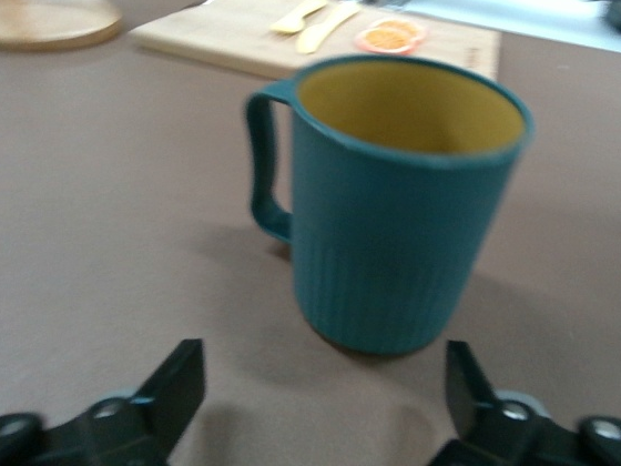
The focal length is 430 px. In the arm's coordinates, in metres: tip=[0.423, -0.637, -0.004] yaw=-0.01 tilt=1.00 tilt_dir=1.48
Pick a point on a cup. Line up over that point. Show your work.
Cup: pixel (408, 144)
Spot straight below the gripper: (324, 371)
Offset right in the image ≈ 0.027 m
Offset up in the image ≈ 0.067 m
Image right, in the arm's axes = (cos(yaw), sin(yaw)) = (cos(-0.01), sin(-0.01)) = (1.000, -0.010)
Image up, in the arm's axes = (-sin(yaw), cos(yaw)) = (0.010, 1.000)
Move = offset right × image right + offset up × image up = 0.027 × (1.000, -0.010) + 0.067 × (0.010, 1.000) = (0.028, 0.067) m
Target = tip + move = (0.423, -0.637) + (0.028, 0.067) = (0.451, -0.570) m
Distance to move = √(0.028² + 0.067²) = 0.073 m
Lined up to begin with (within 0.02 m)? 0.073 ≥ 0.02, so no
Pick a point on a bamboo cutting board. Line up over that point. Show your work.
Bamboo cutting board: pixel (223, 32)
Spot straight below the gripper: (324, 371)
Offset right in the image ≈ -0.112 m
Offset up in the image ≈ 0.333 m
Image right, in the arm's axes = (cos(yaw), sin(yaw)) = (cos(-0.01), sin(-0.01)) = (1.000, -0.010)
Image up, in the arm's axes = (-sin(yaw), cos(yaw)) = (0.010, 1.000)
Move = offset right × image right + offset up × image up = -0.112 × (1.000, -0.010) + 0.333 × (0.010, 1.000) = (-0.109, 0.334) m
Target = tip + move = (0.423, -0.637) + (-0.109, 0.334) = (0.314, -0.303) m
Distance to move = √((-0.109)² + 0.334²) = 0.351 m
Lined up to begin with (within 0.02 m)? 0.351 ≥ 0.02, so no
